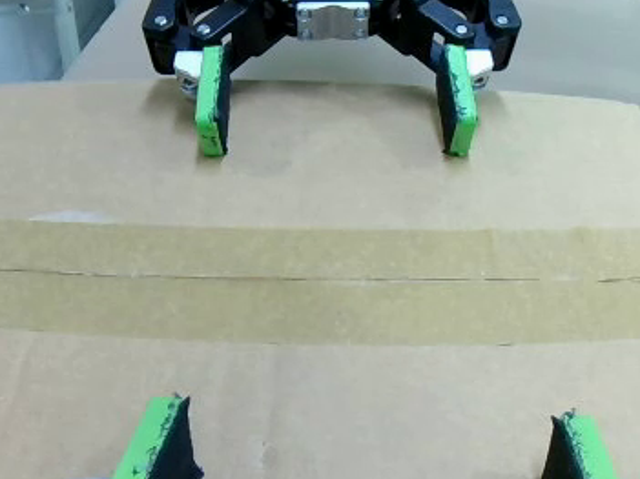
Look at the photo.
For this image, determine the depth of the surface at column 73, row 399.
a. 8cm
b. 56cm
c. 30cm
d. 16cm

d. 16cm

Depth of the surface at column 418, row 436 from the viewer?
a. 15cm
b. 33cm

a. 15cm

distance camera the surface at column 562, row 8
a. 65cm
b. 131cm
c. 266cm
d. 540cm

a. 65cm

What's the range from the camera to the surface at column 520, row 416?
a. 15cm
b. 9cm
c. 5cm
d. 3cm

a. 15cm

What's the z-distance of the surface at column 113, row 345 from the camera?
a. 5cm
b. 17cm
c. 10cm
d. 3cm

b. 17cm

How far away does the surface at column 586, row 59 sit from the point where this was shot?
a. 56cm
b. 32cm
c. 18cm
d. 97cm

a. 56cm

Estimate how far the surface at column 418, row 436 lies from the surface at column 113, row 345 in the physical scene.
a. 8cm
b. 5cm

a. 8cm

